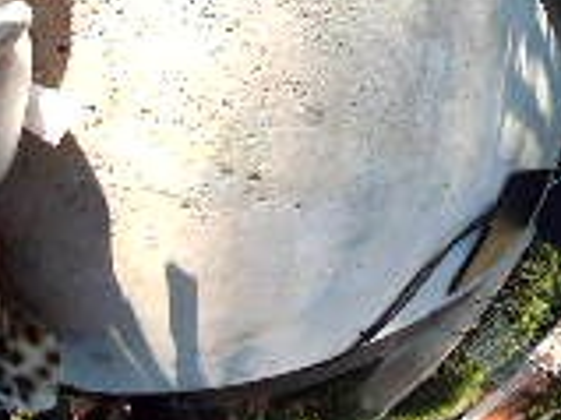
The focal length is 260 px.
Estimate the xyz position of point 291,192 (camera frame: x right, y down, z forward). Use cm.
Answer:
(0.7, -1.1, 17.3)

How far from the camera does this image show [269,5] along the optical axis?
10.6 cm

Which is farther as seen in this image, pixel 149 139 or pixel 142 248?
pixel 142 248

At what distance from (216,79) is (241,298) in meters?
0.16

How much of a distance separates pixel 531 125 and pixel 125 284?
0.55 m

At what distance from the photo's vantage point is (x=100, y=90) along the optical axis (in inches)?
3.97

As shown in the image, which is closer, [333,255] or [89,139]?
[89,139]

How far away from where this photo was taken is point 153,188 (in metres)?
0.14

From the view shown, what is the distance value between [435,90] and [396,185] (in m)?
0.09

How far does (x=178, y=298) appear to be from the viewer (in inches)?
7.47

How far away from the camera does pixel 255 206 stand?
16.8 cm

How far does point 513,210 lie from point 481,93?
305mm

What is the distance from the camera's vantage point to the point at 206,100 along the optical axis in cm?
12.2

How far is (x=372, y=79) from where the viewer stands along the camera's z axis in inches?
5.95

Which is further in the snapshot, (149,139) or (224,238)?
(224,238)

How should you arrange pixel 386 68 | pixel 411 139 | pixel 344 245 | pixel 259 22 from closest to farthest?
1. pixel 259 22
2. pixel 386 68
3. pixel 411 139
4. pixel 344 245

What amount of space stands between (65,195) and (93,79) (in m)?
0.06

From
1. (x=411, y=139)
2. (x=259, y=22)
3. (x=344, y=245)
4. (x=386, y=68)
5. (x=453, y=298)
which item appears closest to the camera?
(x=259, y=22)

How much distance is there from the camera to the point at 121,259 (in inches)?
6.11

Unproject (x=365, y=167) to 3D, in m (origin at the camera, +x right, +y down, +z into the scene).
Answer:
(0.061, -0.028, 0.188)

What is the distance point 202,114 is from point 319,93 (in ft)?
0.22

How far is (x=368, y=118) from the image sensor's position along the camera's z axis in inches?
6.53

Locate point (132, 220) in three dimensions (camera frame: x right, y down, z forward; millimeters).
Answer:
(-83, 10, 143)
